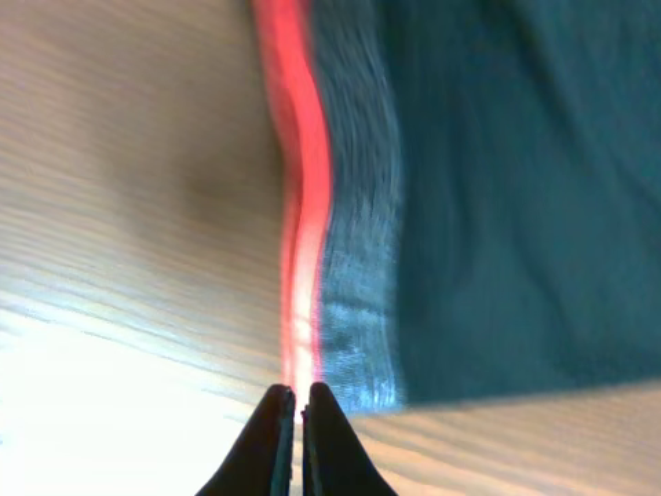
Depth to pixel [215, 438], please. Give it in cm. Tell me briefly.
From the lens, pixel [215, 438] is about 18.5 cm away.
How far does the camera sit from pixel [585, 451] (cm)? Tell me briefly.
Along the camera's viewing axis, pixel [585, 451] is 25.6 cm out.
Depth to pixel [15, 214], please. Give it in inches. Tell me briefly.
The range from the camera to pixel [15, 214] is 6.2 in.
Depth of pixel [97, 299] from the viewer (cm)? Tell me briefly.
From the lens, pixel [97, 299] is about 16.7 cm away.
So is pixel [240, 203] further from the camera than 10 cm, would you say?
yes
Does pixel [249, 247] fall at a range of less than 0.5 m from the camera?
yes
